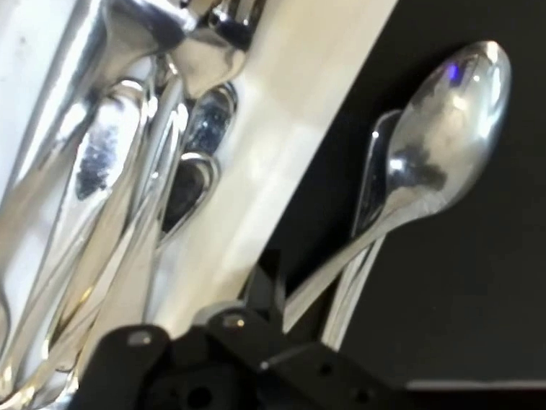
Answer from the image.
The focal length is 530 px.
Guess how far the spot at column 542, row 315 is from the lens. ~22 centimetres
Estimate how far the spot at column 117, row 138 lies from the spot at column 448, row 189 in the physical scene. ~11 centimetres
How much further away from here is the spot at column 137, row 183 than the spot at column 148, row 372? ~8 centimetres
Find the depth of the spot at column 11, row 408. ~20 centimetres
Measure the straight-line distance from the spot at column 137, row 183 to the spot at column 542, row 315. ~18 centimetres
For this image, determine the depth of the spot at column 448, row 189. ~19 centimetres
